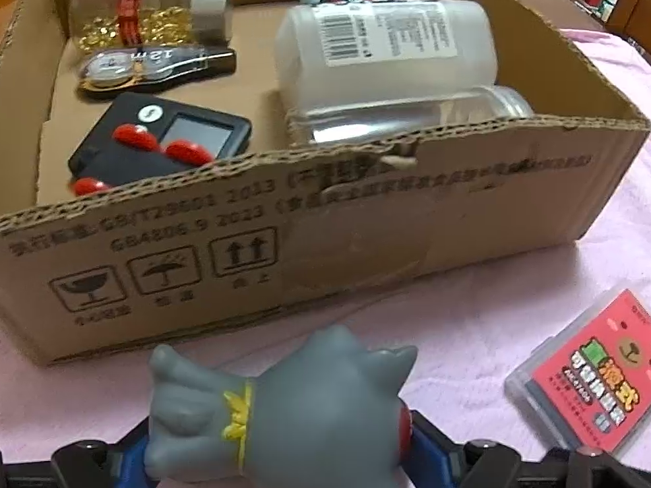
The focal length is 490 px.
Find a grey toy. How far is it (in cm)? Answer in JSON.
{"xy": [317, 432], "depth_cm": 11.9}
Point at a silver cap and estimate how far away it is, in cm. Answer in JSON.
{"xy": [211, 6], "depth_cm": 23.3}
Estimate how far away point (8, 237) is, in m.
0.110
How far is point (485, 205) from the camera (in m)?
0.158
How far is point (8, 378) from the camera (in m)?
0.167
